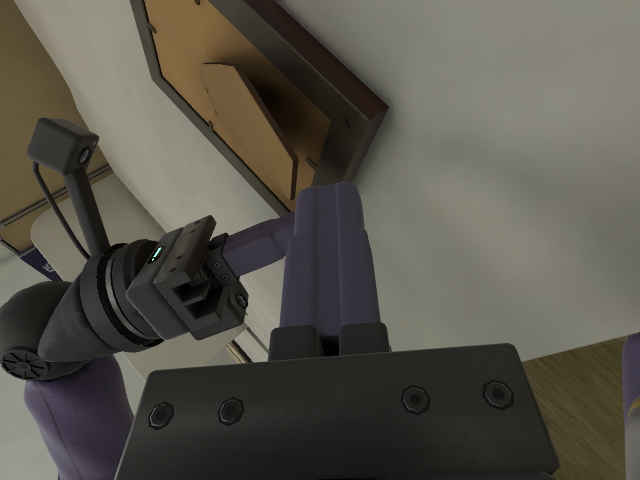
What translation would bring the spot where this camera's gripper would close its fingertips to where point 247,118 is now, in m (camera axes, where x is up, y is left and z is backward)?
(0.041, 0.036, -0.039)

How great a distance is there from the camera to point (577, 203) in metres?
0.12

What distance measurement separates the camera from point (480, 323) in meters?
0.20

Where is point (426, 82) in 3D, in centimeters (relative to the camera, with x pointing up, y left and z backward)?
(5.5, -3.7, -13.2)

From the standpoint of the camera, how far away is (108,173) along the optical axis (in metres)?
1.05

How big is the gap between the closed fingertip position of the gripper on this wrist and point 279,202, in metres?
0.14

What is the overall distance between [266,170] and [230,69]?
0.158ft

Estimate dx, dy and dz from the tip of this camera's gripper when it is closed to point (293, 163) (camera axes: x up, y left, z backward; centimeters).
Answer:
(1.5, 1.3, -1.0)

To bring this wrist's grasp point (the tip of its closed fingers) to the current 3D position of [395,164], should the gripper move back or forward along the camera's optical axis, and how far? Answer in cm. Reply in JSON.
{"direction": "forward", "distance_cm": 4.0}

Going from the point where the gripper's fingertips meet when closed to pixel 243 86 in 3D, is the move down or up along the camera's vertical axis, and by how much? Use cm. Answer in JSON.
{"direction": "up", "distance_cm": 4.7}

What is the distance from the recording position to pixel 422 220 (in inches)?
7.06

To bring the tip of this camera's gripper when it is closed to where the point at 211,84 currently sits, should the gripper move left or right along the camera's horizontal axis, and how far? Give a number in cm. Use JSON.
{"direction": "left", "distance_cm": 6.2}

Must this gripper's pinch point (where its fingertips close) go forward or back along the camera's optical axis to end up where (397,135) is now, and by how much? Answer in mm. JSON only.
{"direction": "forward", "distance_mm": 28}

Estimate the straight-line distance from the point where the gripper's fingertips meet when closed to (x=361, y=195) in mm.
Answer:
78

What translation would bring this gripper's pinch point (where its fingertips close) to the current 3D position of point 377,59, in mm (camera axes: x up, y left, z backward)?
(55, -18, -12)

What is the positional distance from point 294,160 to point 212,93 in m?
0.11

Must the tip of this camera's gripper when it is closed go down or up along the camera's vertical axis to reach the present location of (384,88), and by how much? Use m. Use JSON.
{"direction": "up", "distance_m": 0.046}

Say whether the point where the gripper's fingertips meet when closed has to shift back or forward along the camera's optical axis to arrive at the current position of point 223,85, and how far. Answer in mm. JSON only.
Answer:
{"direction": "forward", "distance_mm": 50}

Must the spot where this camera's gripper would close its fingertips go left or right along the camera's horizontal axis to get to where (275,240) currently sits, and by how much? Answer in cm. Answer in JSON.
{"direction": "left", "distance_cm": 2.9}
